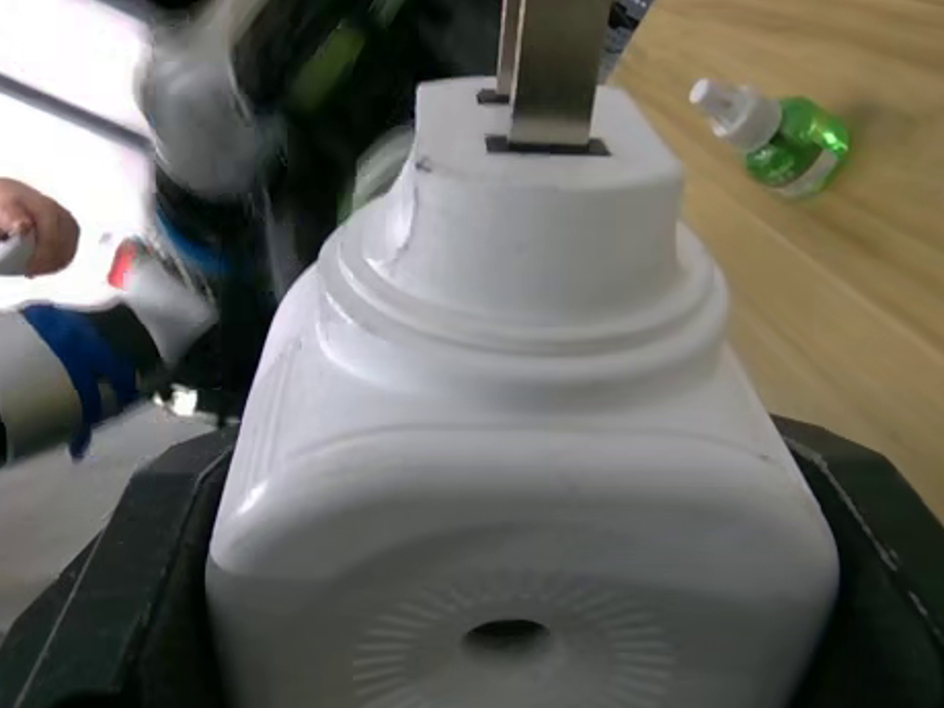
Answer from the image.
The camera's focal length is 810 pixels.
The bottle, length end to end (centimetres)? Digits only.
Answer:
8.1
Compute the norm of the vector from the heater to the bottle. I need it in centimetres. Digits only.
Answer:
39.1
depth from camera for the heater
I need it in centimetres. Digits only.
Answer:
6.4
